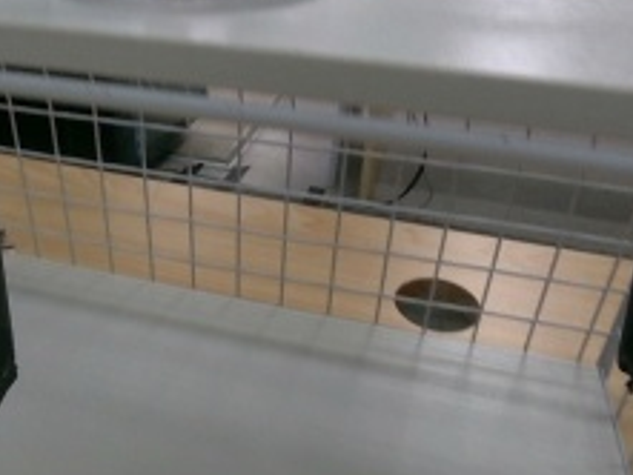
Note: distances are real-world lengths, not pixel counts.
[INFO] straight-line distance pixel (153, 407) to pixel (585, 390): 20.2 cm
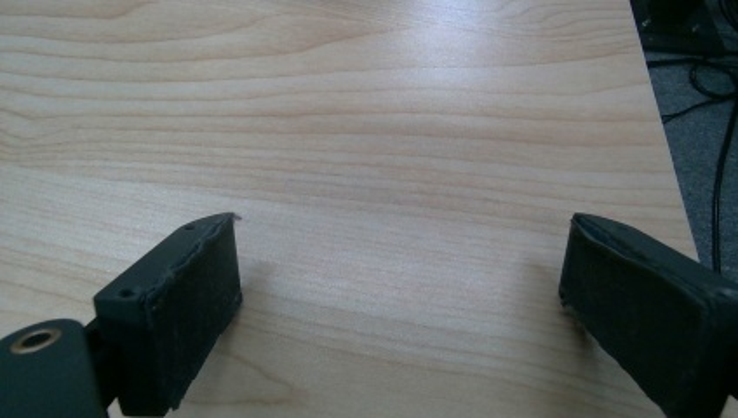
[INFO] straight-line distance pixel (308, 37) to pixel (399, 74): 4.4 cm
